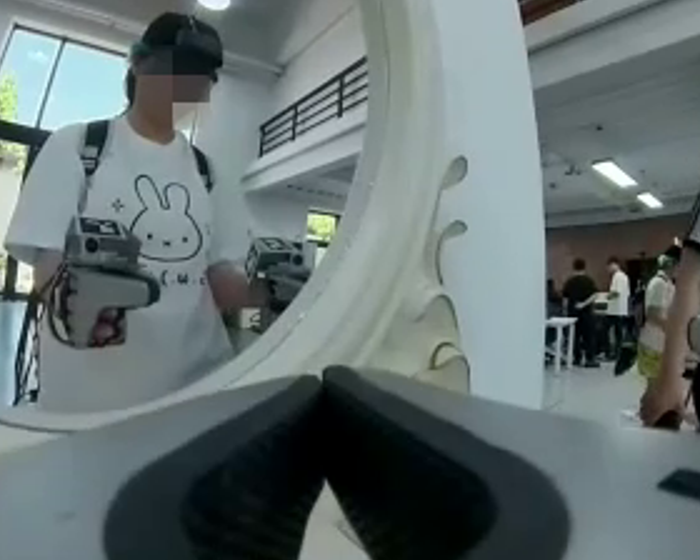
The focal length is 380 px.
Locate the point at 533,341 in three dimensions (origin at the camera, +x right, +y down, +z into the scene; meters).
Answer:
(0.284, 0.103, 0.575)

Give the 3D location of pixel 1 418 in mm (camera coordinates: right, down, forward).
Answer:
(-188, 90, 164)

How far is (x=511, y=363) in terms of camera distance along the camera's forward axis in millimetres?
527

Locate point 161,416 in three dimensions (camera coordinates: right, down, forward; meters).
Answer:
(-0.044, 0.034, 0.085)

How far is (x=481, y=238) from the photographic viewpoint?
47.4cm

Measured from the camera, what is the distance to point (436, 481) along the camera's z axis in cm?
7.5

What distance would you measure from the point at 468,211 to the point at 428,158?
16.9cm

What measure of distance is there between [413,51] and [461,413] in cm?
31.5

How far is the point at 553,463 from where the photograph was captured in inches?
2.57

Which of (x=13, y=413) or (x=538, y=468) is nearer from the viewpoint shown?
(x=538, y=468)

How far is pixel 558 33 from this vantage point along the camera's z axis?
2028mm

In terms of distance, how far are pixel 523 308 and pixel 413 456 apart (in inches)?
20.82

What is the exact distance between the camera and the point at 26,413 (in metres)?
0.180

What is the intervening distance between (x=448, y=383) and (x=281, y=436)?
285 millimetres

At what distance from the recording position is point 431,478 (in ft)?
0.249

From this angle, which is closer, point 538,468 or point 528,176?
point 538,468

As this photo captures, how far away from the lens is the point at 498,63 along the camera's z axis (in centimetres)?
51.8

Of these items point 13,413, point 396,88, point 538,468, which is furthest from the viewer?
point 396,88

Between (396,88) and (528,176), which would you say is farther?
(528,176)

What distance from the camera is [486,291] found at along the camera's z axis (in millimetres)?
481

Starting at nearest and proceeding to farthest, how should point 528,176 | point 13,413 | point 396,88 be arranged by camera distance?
point 13,413 < point 396,88 < point 528,176

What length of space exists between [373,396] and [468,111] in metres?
0.463

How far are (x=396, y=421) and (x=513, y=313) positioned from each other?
1.629 feet
